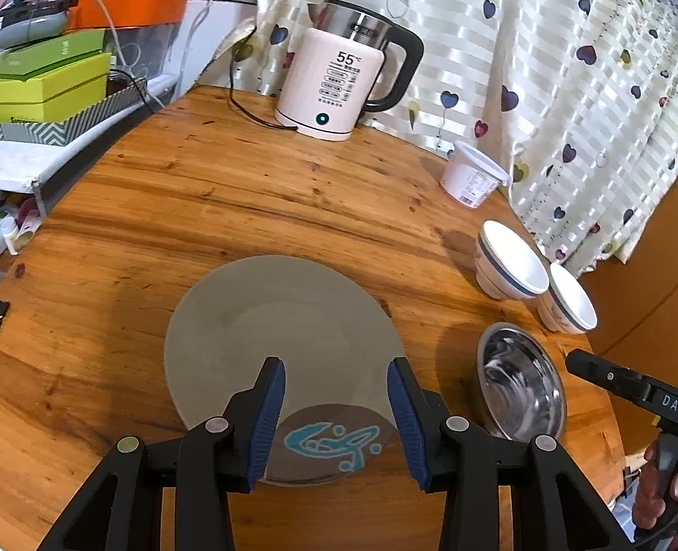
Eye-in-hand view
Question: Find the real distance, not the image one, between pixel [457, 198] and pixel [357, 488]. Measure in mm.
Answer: 485 mm

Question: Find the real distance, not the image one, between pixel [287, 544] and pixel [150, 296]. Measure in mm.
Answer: 187 mm

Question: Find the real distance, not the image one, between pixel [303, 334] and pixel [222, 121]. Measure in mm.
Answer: 382 mm

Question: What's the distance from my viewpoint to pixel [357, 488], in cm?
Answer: Looks like 15.7 cm.

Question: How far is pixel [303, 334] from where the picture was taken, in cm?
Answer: 19.5 cm.

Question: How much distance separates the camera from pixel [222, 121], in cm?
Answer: Close to 40.6 cm.

